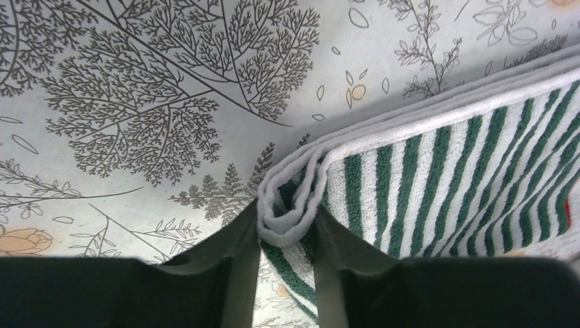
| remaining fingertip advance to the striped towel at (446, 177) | 2.3 cm |
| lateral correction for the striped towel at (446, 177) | Right |
